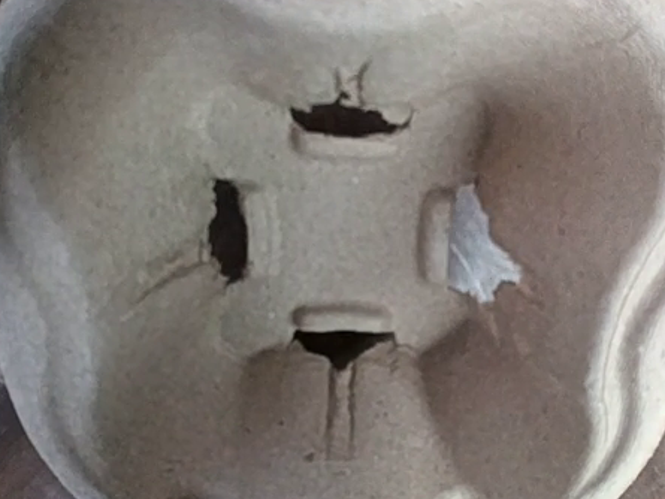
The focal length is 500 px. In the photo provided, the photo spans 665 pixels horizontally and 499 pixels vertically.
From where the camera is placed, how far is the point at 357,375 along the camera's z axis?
0.094 meters

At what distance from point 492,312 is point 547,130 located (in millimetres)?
36

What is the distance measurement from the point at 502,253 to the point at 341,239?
0.030 m

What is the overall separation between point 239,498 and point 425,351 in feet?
0.152

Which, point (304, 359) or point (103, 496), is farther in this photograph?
point (304, 359)

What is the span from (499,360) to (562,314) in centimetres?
1.9

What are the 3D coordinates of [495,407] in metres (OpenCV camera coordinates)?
(0.029, 0.027, 0.082)

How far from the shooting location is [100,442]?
68mm

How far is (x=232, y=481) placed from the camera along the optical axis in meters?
0.078

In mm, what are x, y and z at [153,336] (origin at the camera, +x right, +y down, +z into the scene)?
(-29, 14, 77)

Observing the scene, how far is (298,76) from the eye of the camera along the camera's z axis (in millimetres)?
75

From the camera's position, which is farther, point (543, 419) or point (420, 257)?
point (420, 257)

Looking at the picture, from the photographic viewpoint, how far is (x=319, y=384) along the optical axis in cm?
9.3

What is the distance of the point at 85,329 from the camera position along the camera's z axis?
0.063m

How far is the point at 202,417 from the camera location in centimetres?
8.4

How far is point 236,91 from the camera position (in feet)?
0.261

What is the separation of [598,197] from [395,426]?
0.052 meters

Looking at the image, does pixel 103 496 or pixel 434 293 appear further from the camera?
pixel 434 293

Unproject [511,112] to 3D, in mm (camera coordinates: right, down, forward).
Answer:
(29, -22, 76)

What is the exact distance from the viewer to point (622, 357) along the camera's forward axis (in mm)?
61
